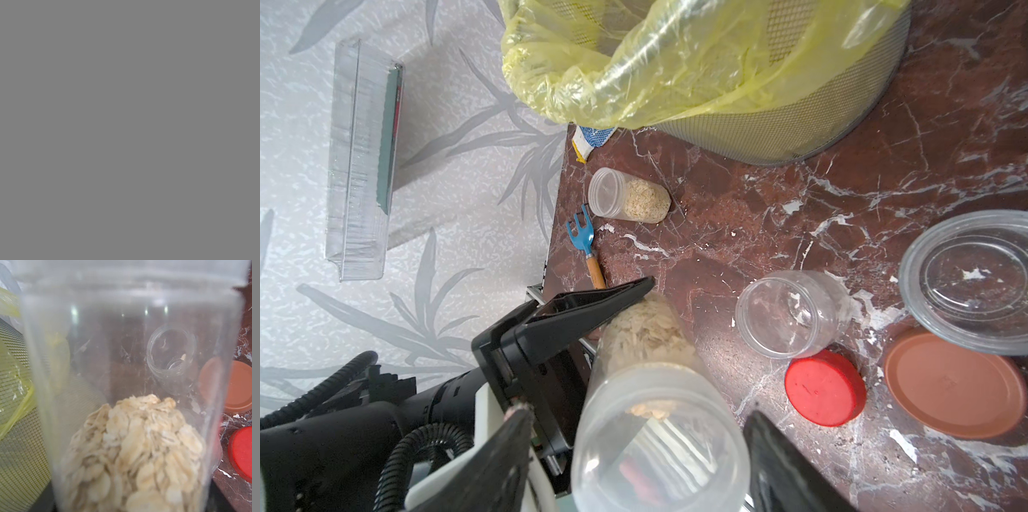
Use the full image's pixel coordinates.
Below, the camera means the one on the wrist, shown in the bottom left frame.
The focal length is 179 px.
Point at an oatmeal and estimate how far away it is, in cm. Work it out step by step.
Pixel: (138, 452)
Edges: (64, 458), (203, 458)
Apparent span = 203 − 64 = 139 px
Real span ≈ 4.7 cm
Distance from the camera = focal length × real span ÷ apparent span = 179 × 4.7 ÷ 139 = 6.1 cm
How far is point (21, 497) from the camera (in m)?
0.207
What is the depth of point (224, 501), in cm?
6.0
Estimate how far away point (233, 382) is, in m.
0.296
